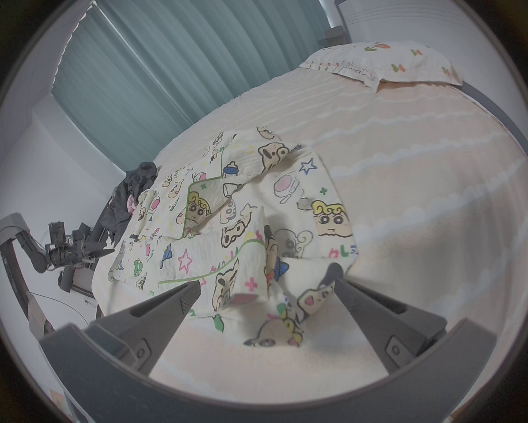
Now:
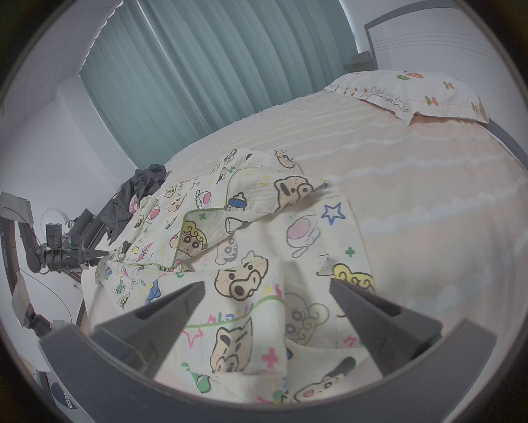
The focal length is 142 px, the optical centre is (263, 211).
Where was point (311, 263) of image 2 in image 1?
[295, 205]
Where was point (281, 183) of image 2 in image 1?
[263, 149]
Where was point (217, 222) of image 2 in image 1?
[216, 189]
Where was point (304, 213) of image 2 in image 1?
[286, 171]
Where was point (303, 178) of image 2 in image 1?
[280, 143]
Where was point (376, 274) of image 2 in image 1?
[346, 204]
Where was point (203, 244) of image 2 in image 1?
[206, 211]
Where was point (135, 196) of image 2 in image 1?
[131, 195]
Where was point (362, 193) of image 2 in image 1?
[331, 149]
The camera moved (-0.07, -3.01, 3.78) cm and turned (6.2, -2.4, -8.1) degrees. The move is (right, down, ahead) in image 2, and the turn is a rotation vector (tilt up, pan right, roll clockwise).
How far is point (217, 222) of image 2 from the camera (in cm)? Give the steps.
Match in image 1: (216, 189)
Lens distortion: small
With the camera's turn undone = (216, 189) rotated by (-6.2, 2.4, 8.1) degrees = (225, 199)
Parallax in y = 199 - 222 = -23 px
Pixels from centre = 199 - 211 = -12 px
Depth = (focal length * move down - pixels from centre * move ahead) / parallax = (142 * (-3.01) - (-12) * 3.78) / (-23) = (-427.42 - (-45.36)) / (-23) = -382.06 / (-23) = 16.6 cm
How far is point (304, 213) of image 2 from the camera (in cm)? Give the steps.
Match in image 1: (286, 171)
Lens distortion: small
With the camera's turn undone = (286, 171) rotated by (-6.2, 2.4, 8.1) degrees = (296, 191)
Parallax in y = 191 - 213 = -22 px
Pixels from centre = 191 - 211 = -20 px
Depth = (focal length * move down - pixels from centre * move ahead) / parallax = (142 * (-3.01) - (-20) * 3.78) / (-22) = (-427.42 - (-75.6)) / (-22) = -351.82 / (-22) = 16.0 cm
